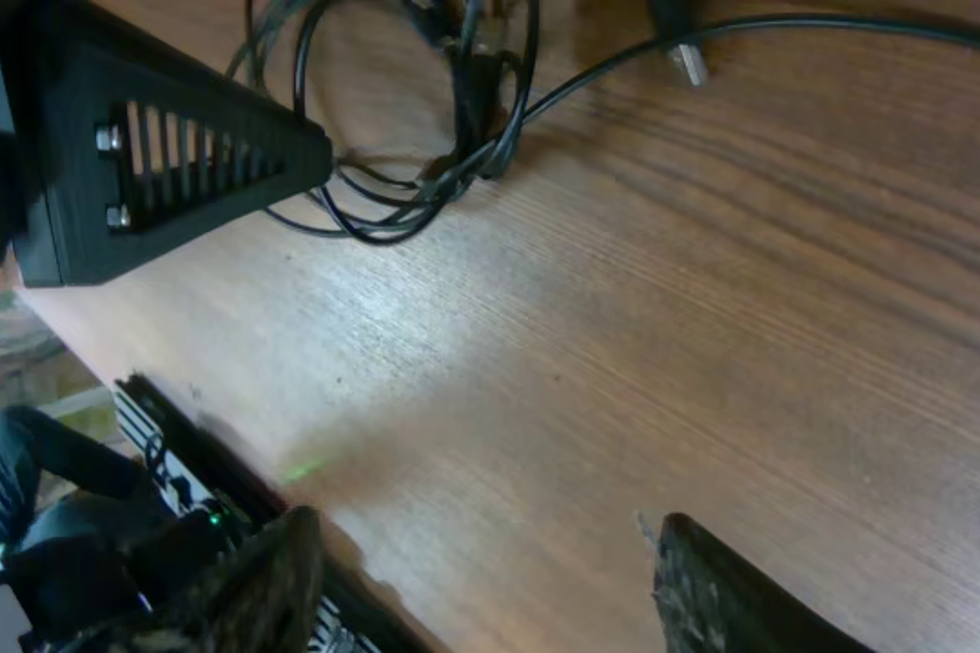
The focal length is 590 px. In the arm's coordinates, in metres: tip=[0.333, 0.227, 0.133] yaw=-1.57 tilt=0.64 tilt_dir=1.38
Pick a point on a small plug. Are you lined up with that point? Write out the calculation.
Small plug: pixel (670, 29)
Spot straight below the gripper: (737, 323)
Gap right in the picture: about -0.032 m
Gap up in the picture: about 0.094 m
Picture right, in the arm's axes = (cos(yaw), sin(yaw)) = (cos(-1.57), sin(-1.57)) = (0.001, -1.000)
Picture up, in the arm's axes = (-sin(yaw), cos(yaw)) = (1.000, 0.001)
Move = gap right * picture right + gap up * picture up = -0.032 * (0.001, -1.000) + 0.094 * (1.000, 0.001) = (0.094, 0.032) m
Target = tip + move = (0.333, 0.227) + (0.094, 0.032) = (0.427, 0.259) m
Length of the move = sqrt(0.094^2 + 0.032^2) = 0.099 m
Lined up (within 0.02 m)? 0.099 >= 0.02, so no
